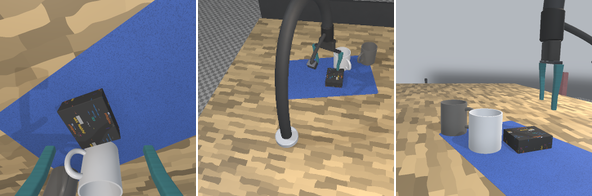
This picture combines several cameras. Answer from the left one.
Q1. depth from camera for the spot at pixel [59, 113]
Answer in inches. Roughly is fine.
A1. 8 in.

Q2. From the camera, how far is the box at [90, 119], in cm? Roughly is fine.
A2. 21 cm.

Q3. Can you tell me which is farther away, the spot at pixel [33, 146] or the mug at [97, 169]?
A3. The spot at pixel [33, 146].

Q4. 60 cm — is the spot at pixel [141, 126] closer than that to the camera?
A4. Yes.

